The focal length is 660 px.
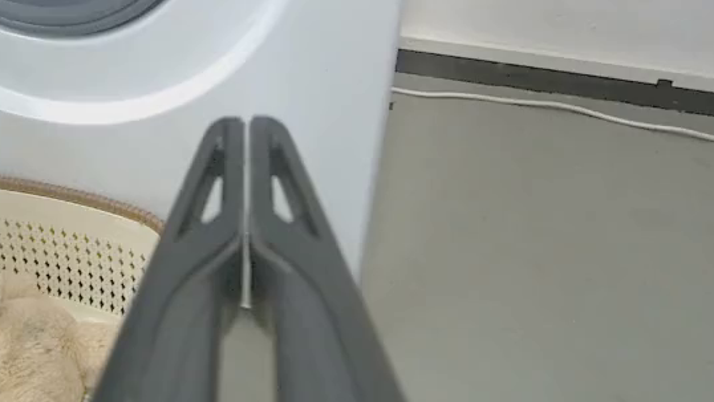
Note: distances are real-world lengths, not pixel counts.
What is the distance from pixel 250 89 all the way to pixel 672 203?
2.138ft

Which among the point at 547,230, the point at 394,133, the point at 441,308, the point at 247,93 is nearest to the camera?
the point at 247,93

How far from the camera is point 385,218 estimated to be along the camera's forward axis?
84.6 centimetres

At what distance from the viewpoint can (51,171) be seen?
0.591 m

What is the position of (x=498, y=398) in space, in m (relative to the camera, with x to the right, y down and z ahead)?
(0.129, 0.185, 0.694)

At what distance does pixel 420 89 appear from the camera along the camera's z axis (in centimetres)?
107.2

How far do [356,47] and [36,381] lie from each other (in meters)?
0.372

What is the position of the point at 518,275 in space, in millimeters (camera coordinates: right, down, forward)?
(177, 80, 810)

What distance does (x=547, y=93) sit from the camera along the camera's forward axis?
107.6 centimetres

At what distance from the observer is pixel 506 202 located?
2.950 feet

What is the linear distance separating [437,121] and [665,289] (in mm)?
363

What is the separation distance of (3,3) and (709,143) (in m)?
0.960

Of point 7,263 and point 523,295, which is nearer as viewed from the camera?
point 7,263

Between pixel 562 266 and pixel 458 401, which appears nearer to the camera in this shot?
pixel 458 401

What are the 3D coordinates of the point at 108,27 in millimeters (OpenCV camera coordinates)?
(-201, -140, 495)

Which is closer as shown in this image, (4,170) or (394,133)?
(4,170)

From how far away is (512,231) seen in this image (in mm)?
860

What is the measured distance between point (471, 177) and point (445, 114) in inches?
5.65

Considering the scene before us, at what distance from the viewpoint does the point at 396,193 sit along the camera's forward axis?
88.7cm

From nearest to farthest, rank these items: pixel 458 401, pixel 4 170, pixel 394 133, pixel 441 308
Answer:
pixel 4 170
pixel 458 401
pixel 441 308
pixel 394 133

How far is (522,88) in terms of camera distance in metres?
1.078

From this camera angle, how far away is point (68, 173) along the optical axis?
58.7 centimetres

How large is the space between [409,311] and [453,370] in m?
0.078
